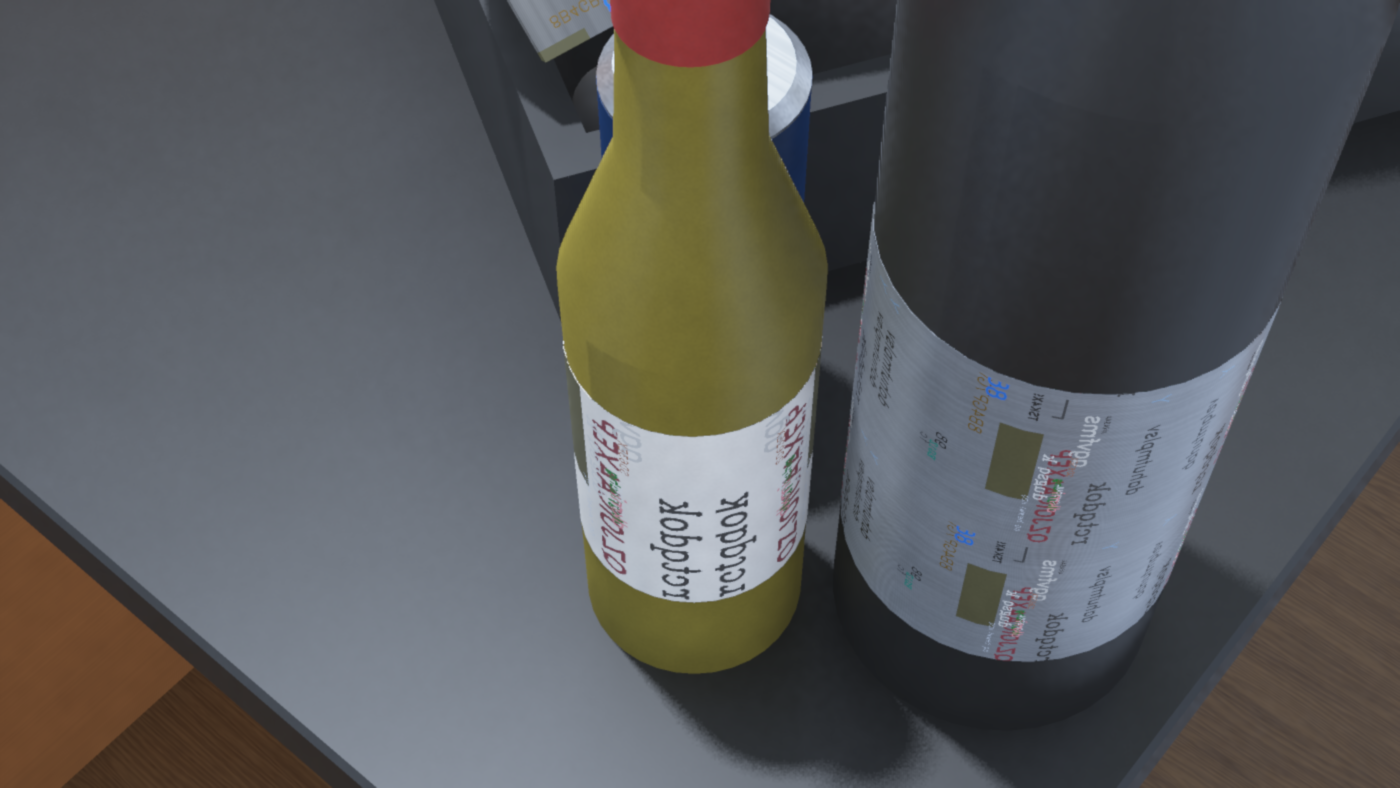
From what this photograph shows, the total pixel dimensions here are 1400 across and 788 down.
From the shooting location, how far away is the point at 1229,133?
1.029ft

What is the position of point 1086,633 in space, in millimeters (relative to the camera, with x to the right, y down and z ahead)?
(95, 59, 461)

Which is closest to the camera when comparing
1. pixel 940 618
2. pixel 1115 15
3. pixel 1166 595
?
pixel 1115 15

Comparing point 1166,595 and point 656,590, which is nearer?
point 656,590

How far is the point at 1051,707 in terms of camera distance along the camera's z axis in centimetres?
49.2

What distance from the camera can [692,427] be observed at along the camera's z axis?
413mm

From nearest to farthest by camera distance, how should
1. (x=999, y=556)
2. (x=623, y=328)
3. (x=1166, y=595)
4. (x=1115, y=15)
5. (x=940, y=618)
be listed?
(x=1115, y=15), (x=623, y=328), (x=999, y=556), (x=940, y=618), (x=1166, y=595)

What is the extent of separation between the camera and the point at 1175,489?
0.417m

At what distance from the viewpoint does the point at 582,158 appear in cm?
51.8

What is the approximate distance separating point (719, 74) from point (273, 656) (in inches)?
9.56

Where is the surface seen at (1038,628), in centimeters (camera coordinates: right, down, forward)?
(8.2, 5.7, 45.4)

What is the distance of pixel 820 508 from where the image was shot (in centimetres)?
54.1

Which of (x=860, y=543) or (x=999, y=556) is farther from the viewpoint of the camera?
(x=860, y=543)

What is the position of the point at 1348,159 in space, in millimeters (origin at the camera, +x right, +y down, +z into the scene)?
(214, -77, 619)

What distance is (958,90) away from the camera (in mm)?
330

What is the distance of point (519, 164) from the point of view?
0.570 metres

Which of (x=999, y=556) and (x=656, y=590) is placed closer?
(x=999, y=556)

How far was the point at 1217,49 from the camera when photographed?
305 mm

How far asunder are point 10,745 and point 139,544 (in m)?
0.948

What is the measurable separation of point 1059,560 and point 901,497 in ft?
0.127

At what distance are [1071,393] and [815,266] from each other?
0.064m

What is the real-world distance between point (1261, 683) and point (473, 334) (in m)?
1.112

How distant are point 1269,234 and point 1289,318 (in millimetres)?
249
